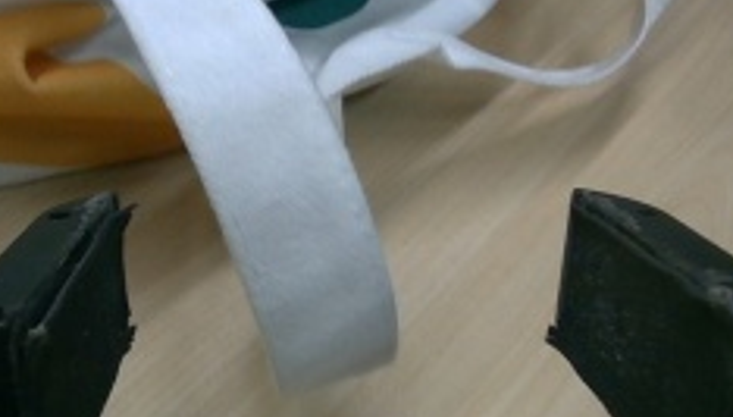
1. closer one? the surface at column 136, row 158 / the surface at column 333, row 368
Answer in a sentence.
Out of the surface at column 136, row 158 and the surface at column 333, row 368, closest to the camera is the surface at column 333, row 368.
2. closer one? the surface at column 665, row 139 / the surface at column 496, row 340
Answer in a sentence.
Out of the surface at column 665, row 139 and the surface at column 496, row 340, closest to the camera is the surface at column 496, row 340.
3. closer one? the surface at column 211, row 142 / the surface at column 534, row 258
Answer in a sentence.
Out of the surface at column 211, row 142 and the surface at column 534, row 258, closest to the camera is the surface at column 211, row 142.
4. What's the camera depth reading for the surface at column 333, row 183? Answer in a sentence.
From the lens, the surface at column 333, row 183 is about 10.8 cm away.
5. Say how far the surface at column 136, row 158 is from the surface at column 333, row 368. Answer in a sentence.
Between the surface at column 136, row 158 and the surface at column 333, row 368, the distance is 12.0 cm.
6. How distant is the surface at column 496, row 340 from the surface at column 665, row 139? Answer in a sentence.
A string stretched from the surface at column 665, row 139 to the surface at column 496, row 340 would measure 12.4 cm.
